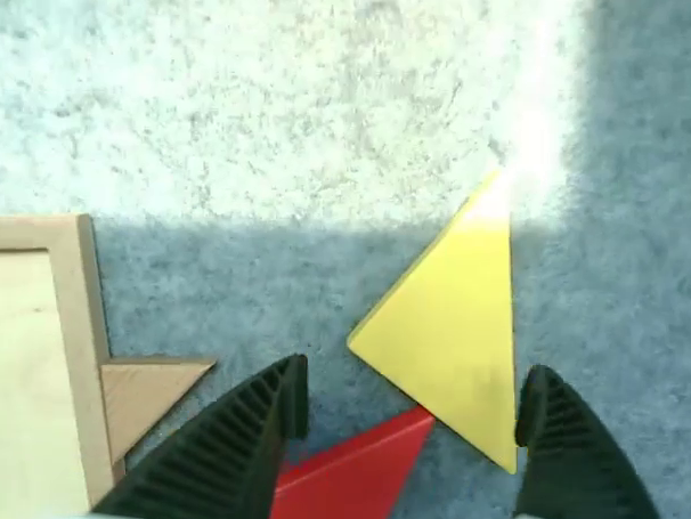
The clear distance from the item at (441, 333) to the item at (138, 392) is 0.04 meters.
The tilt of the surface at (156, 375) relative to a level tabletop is 4°.
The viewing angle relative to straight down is 10°.
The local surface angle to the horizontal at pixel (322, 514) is 4°.
